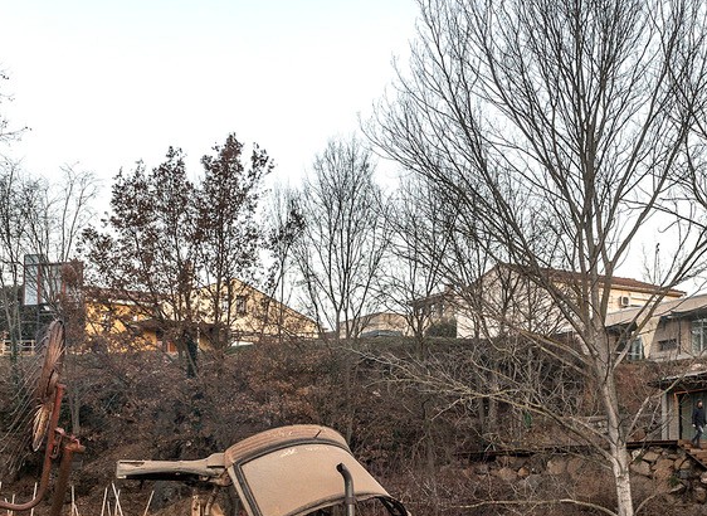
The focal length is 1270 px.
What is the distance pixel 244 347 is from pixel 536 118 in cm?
1930

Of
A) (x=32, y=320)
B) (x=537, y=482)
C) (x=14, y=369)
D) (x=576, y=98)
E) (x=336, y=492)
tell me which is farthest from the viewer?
(x=32, y=320)

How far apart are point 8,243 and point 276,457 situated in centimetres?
3625

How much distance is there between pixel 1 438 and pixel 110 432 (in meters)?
6.15

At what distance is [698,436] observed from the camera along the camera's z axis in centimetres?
3284

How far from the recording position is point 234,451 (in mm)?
7183

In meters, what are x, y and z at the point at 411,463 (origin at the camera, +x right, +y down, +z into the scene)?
(1.47, 5.15, 31.38)

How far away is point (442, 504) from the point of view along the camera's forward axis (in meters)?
27.9

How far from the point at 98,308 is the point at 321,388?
22.1 ft

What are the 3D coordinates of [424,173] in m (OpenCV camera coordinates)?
(1.21, -1.42, 21.56)

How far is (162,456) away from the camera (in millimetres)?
32344

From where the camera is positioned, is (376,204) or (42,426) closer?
(42,426)

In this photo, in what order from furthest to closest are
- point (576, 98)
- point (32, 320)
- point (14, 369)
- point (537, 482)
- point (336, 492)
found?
point (32, 320) > point (14, 369) > point (537, 482) > point (576, 98) > point (336, 492)

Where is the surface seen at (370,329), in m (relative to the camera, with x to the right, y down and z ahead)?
(0.60, 2.49, 44.05)

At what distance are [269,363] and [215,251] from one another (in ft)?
11.8

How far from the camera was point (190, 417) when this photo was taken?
106 feet

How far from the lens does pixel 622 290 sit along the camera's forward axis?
181ft

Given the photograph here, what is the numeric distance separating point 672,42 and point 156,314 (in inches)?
742

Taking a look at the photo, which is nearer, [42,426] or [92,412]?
[42,426]

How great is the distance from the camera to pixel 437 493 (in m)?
28.5

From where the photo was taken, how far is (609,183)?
68.2ft

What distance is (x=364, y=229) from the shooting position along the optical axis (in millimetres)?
41325

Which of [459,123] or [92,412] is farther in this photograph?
[92,412]
